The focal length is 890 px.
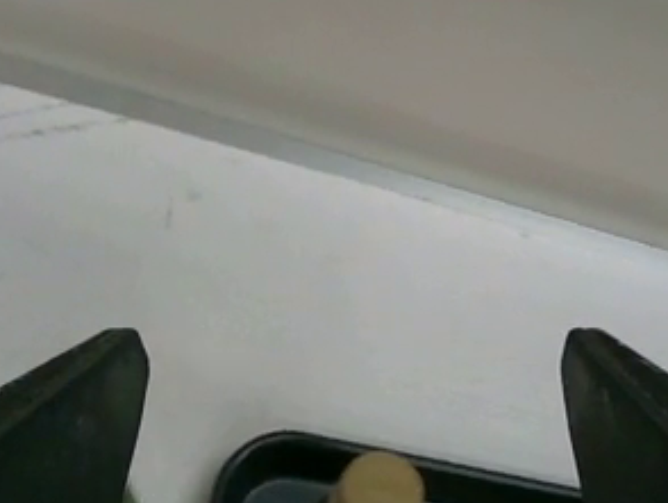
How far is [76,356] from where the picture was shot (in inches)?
5.17

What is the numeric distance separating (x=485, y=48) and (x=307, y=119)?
0.14 meters

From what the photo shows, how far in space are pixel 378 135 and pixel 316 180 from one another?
51 millimetres

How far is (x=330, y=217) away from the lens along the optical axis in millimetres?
549

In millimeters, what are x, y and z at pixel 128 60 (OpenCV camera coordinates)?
(-128, -119, 560)

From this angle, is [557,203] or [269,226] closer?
[269,226]

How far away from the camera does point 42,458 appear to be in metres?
0.11

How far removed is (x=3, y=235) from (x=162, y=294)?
93 millimetres

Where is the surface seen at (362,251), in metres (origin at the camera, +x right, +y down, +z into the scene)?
(0.018, 0.000, 0.541)

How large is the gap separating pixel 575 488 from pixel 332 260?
0.19m

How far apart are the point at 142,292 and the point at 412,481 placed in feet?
0.79

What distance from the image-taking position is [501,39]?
1.584ft

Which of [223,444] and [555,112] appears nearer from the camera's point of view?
[223,444]

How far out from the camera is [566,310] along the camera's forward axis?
21.53 inches

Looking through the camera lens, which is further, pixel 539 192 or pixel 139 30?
pixel 539 192

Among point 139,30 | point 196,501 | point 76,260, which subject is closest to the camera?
point 196,501

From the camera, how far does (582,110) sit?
20.21 inches

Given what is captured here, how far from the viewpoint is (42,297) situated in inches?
18.96

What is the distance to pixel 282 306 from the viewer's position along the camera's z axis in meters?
0.51

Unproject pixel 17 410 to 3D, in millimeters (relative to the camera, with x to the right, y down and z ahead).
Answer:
(-37, 19, 106)

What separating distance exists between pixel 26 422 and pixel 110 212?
1.401ft

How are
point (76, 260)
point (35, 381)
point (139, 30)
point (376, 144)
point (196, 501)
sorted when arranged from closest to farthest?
point (35, 381) → point (196, 501) → point (76, 260) → point (139, 30) → point (376, 144)

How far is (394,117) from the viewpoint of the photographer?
0.56 m
